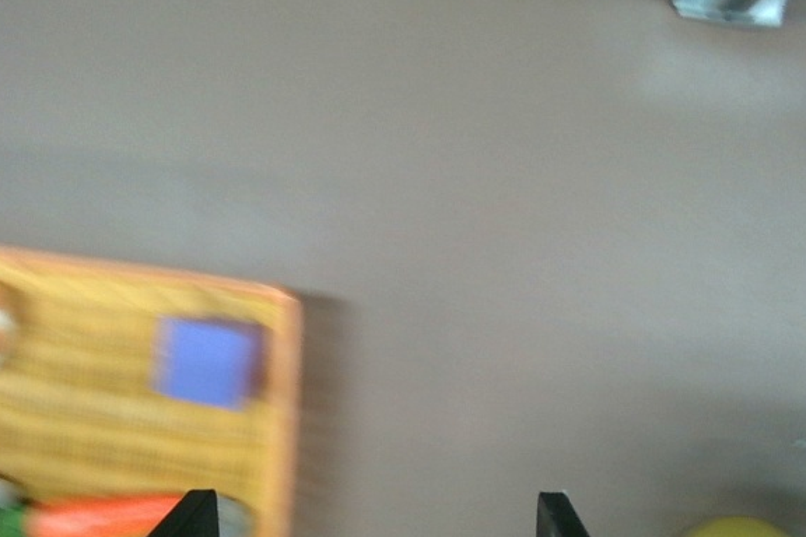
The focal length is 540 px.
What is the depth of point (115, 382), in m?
0.477
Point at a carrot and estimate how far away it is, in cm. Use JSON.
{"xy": [79, 522], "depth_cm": 45.7}
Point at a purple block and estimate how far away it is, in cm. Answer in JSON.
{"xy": [209, 358], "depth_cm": 40.6}
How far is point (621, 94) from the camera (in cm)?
43.8
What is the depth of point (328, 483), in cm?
47.2
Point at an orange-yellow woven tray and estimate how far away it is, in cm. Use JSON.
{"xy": [69, 421], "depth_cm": 48.3}
